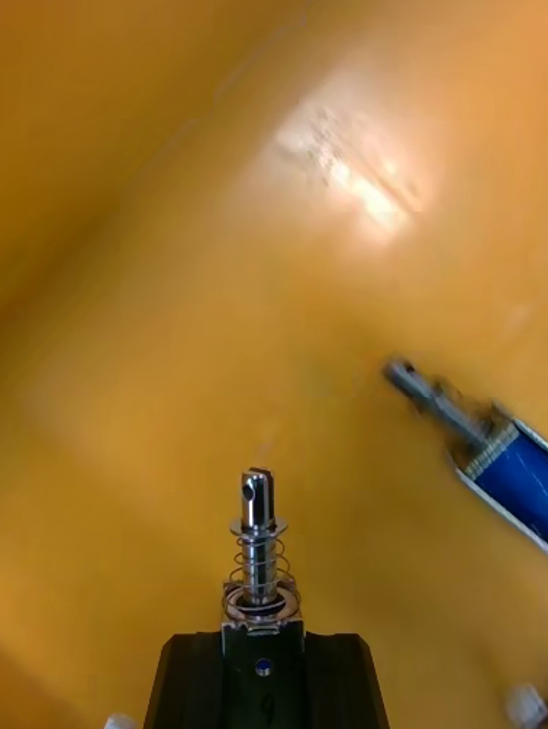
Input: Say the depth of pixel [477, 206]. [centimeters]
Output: 11.0 cm.
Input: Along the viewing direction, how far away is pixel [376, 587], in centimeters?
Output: 12.4 cm.
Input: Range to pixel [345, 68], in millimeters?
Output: 107 mm.
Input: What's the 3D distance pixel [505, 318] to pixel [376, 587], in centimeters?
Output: 6.4 cm.
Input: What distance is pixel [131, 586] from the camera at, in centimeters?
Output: 12.8 cm.
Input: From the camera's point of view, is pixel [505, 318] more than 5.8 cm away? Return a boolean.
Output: True
